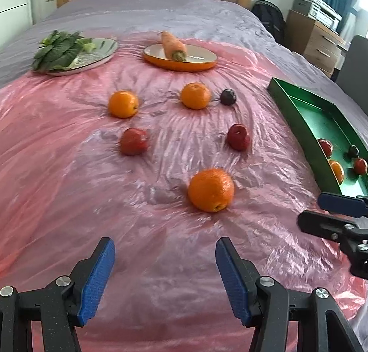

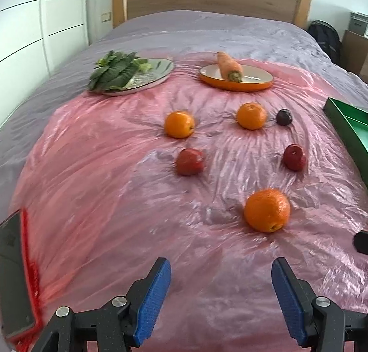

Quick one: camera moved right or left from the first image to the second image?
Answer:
Left
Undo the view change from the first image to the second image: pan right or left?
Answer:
Right
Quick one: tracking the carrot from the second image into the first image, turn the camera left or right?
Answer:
Left
